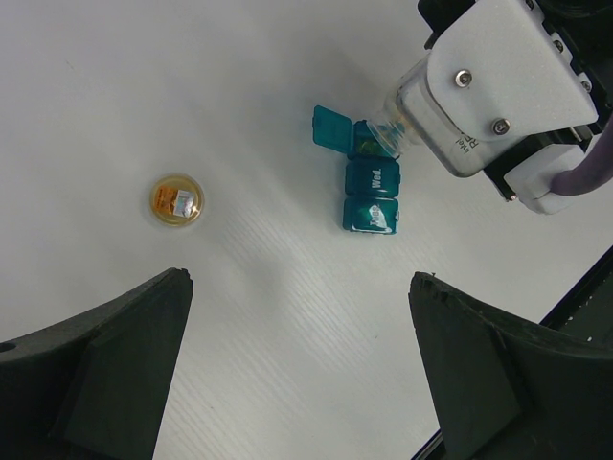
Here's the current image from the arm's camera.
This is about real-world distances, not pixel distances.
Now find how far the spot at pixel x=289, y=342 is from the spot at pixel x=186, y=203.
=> My estimate is 131 mm.
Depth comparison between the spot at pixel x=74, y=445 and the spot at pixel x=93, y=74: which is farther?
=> The spot at pixel x=93, y=74, it's more distant.
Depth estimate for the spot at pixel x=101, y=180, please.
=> About 266 mm.
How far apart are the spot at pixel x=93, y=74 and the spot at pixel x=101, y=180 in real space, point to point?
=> Roughly 77 mm.
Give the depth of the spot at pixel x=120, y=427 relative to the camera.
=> Maybe 92 mm.
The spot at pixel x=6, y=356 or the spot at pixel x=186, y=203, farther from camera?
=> the spot at pixel x=186, y=203
